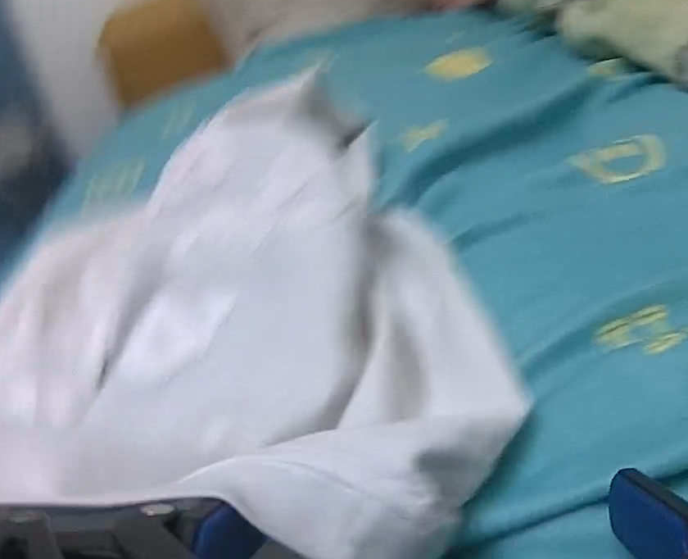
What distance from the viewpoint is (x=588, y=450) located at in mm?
190

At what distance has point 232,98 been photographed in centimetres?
77.6

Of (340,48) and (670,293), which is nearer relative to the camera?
(670,293)

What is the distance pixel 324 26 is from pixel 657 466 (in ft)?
2.78

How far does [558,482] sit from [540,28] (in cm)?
64.7

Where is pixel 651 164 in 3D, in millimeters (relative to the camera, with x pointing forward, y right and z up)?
(377, 208, 84)

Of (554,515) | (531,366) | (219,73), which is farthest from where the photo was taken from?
(219,73)

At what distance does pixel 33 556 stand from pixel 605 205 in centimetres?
35.5

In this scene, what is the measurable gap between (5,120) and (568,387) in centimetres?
128.9

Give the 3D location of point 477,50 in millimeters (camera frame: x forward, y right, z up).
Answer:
(684, 151, 277)

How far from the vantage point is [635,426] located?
0.19m

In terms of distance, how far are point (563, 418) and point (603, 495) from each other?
0.04 m

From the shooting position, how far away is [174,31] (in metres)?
0.99

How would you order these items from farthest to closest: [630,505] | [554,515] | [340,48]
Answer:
[340,48], [554,515], [630,505]

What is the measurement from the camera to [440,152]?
0.42 m

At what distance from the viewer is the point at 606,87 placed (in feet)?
1.63

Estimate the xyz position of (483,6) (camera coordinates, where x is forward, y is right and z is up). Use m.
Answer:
(0.843, 0.196, 0.417)

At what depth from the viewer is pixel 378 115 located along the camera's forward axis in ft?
1.85

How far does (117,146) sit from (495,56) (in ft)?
1.67

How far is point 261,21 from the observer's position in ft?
2.98

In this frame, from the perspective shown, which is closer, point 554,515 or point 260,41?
point 554,515

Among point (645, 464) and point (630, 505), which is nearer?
point (630, 505)

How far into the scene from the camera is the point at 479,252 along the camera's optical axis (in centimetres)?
32.2
